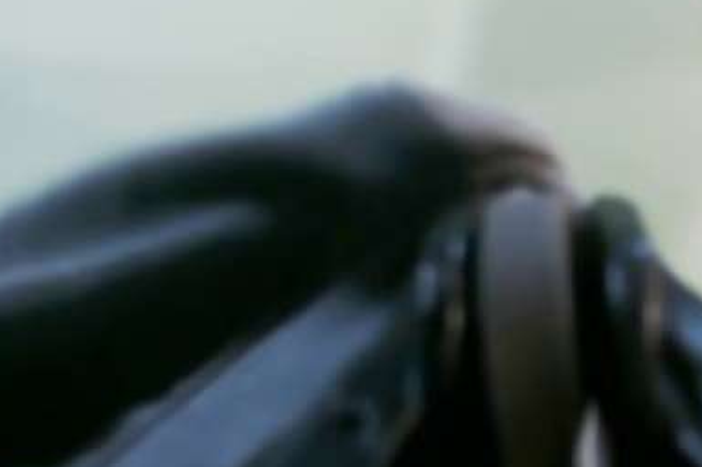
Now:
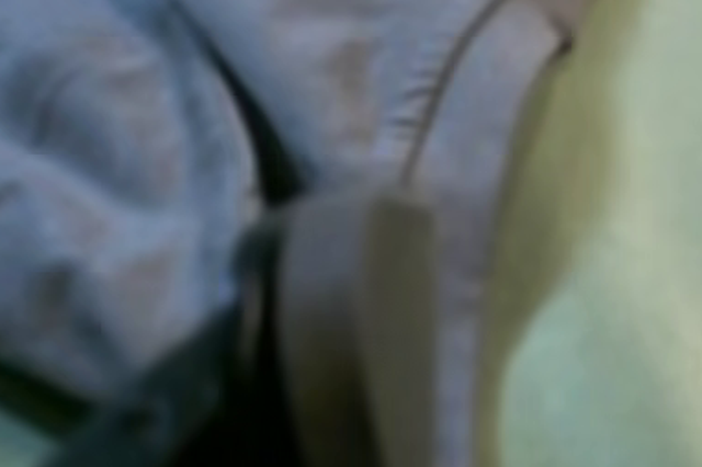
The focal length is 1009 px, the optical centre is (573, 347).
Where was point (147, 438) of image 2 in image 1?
on the gripper
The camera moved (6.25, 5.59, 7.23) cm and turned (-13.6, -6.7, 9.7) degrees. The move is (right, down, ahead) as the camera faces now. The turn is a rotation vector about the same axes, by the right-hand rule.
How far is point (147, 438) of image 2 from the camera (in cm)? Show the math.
In image 1: it moves with the camera, so can't triangulate
Depth ≈ 7.9 cm
